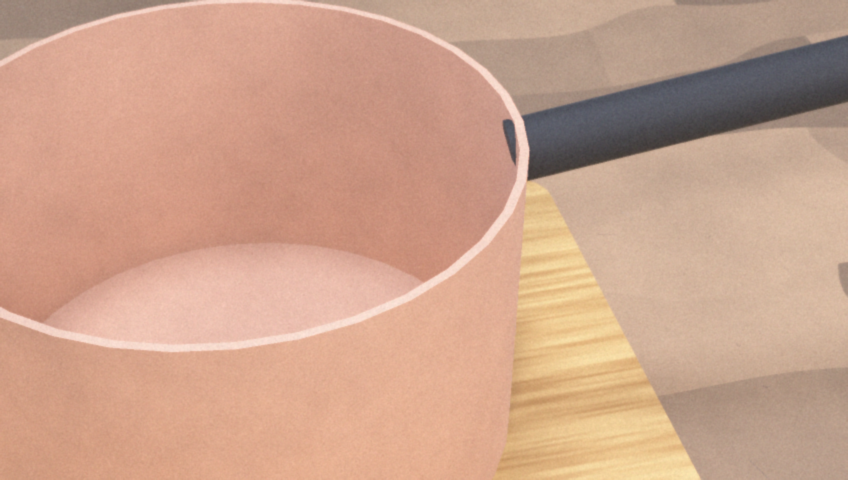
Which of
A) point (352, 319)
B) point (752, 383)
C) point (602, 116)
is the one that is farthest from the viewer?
point (752, 383)

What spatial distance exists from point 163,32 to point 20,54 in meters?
0.056

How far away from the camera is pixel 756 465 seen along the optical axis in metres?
0.543

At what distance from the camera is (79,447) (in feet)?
1.480

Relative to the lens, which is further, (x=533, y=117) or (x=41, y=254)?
(x=41, y=254)

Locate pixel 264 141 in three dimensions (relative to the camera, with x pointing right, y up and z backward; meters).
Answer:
(-0.063, 0.039, -0.611)

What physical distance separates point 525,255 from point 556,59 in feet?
0.529

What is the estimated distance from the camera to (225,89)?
59.6cm

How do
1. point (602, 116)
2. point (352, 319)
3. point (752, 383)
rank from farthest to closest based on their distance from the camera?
point (752, 383) > point (602, 116) > point (352, 319)

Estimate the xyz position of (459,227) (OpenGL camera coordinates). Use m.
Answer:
(0.013, 0.005, -0.582)

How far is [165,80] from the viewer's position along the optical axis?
58.7cm

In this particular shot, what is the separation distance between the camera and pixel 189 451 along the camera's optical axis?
17.43 inches

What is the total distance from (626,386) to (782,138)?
0.190m

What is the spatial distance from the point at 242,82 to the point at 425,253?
0.098m

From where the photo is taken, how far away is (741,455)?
547 millimetres

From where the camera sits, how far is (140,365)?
0.423m

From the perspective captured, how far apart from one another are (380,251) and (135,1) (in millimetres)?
267

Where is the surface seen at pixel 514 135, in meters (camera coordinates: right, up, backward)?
(0.030, 0.034, -0.506)

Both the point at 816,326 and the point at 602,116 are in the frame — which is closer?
the point at 602,116

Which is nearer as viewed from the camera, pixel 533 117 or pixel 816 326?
pixel 533 117

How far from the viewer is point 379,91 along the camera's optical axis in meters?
0.582

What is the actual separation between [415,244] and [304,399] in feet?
0.598

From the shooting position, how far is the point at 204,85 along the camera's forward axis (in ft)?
1.946
